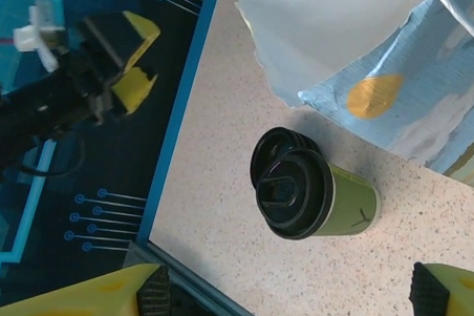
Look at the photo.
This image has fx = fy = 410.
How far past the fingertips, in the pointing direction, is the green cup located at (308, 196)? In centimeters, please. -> 23.6
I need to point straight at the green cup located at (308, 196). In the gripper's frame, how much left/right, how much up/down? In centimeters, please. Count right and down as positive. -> (2.0, 14.4)
